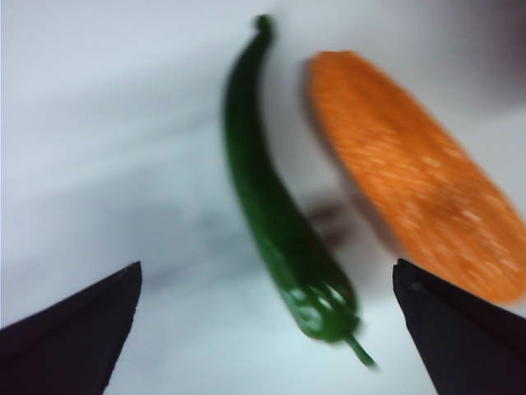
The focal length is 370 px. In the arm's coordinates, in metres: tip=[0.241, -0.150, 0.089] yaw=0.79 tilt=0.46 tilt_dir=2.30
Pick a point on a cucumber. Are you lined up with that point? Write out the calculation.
Cucumber: at (279, 214)
Going straight down, the gripper lands at: (267, 267)
Offset right in the picture ≈ 0.005 m
Offset up in the picture ≈ 0.022 m
Picture right, in the arm's axes = (cos(yaw), sin(yaw)) = (cos(0.79), sin(0.79)) = (0.704, 0.710)
Picture up, in the arm's axes = (-sin(yaw), cos(yaw)) = (-0.710, 0.704)
Move = offset right × picture right + offset up × picture up = 0.005 × (0.704, 0.710) + 0.022 × (-0.710, 0.704) = (-0.012, 0.019) m
Target = tip + move = (0.241, -0.150) + (-0.012, 0.019) = (0.229, -0.131) m
Length of the move = √((-0.012)² + 0.019²) = 0.022 m
Lined up (within 0.02 m)? 0.022 ≥ 0.02, so no
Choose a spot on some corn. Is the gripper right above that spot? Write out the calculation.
Corn: at (412, 188)
Going straight down, the gripper lands at: (267, 267)
Offset right in the picture ≈ 0.061 m
Offset up in the picture ≈ 0.032 m
Picture right, in the arm's axes = (cos(yaw), sin(yaw)) = (cos(0.79), sin(0.79)) = (0.704, 0.710)
Picture up, in the arm's axes = (-sin(yaw), cos(yaw)) = (-0.710, 0.704)
Move = offset right × picture right + offset up × picture up = 0.061 × (0.704, 0.710) + 0.032 × (-0.710, 0.704) = (0.020, 0.066) m
Target = tip + move = (0.241, -0.150) + (0.020, 0.066) = (0.261, -0.084) m
Length of the move = √(0.020² + 0.066²) = 0.069 m
Lined up (within 0.02 m)? 0.069 ≥ 0.02, so no
